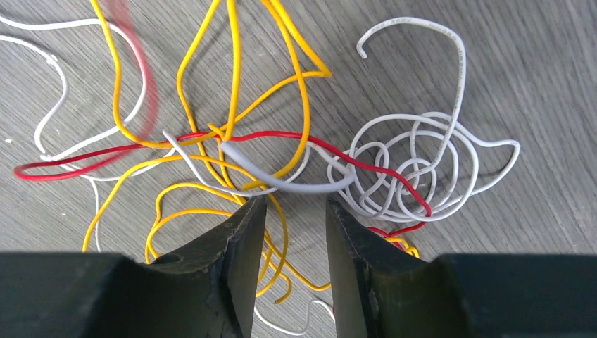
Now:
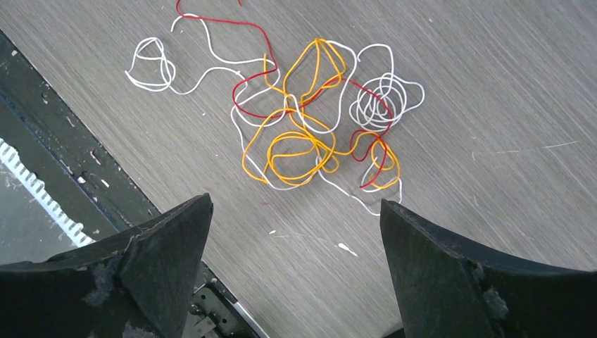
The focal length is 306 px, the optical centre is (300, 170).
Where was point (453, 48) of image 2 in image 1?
out of view
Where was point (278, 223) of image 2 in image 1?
hidden
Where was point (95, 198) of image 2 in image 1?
out of view
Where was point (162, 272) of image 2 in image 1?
on the gripper
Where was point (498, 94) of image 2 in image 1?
out of view
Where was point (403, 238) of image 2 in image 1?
on the gripper
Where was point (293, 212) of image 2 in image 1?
hidden
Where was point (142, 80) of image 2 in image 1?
out of view
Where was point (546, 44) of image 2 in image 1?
out of view
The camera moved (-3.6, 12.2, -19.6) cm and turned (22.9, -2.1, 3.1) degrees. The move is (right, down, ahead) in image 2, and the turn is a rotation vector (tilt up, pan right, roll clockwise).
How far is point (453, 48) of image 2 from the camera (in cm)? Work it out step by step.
Match in image 1: out of view, so can't triangulate
Estimated depth ≈ 30.2 cm
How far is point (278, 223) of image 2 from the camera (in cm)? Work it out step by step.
Match in image 1: hidden, so can't triangulate
Estimated depth ≈ 35.9 cm
